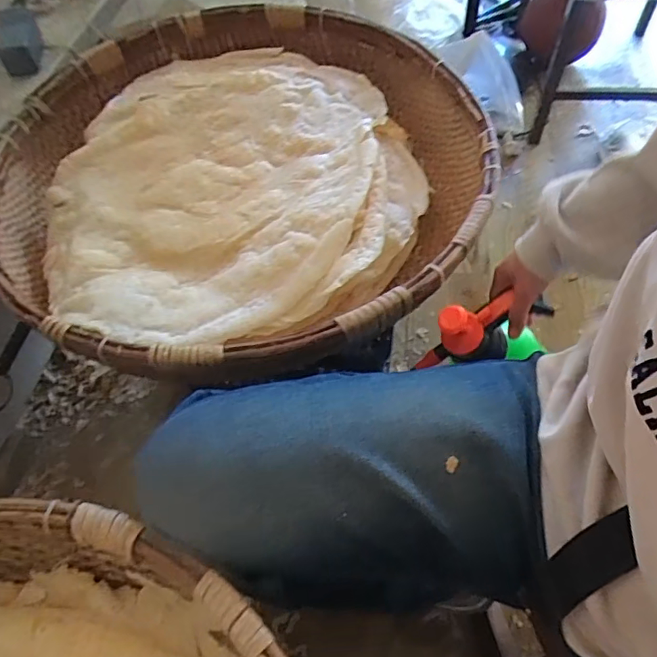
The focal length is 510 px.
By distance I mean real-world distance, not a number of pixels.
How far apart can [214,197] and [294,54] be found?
1.022 ft

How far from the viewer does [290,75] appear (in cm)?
81.2

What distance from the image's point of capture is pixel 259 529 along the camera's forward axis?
397mm

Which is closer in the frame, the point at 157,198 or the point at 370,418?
the point at 370,418

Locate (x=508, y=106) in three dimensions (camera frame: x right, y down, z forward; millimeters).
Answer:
(474, -585, 1350)

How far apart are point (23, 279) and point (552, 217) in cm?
67.5

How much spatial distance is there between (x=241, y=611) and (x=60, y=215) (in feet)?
1.962

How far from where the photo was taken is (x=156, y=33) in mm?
830

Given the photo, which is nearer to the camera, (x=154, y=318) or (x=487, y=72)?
(x=154, y=318)

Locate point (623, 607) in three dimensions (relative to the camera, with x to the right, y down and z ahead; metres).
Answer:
(0.185, 0.175, 0.320)

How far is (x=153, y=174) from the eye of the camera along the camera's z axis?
2.420 ft

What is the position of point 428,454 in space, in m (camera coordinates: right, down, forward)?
(0.080, 0.101, 0.411)

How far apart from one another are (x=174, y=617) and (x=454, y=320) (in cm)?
40.7

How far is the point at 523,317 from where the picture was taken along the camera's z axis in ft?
1.938

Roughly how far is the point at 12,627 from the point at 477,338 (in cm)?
54.1

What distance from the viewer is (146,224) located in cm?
69.7

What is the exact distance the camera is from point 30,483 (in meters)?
0.893

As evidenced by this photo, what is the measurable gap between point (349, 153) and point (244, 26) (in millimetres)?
312

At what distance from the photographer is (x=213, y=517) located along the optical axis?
15.44 inches

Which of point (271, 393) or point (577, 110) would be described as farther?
point (577, 110)

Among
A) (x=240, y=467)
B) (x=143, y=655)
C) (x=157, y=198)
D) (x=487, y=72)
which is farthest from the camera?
(x=487, y=72)

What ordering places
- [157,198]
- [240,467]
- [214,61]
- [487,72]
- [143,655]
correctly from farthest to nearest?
1. [487,72]
2. [214,61]
3. [157,198]
4. [143,655]
5. [240,467]

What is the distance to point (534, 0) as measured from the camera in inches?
58.67
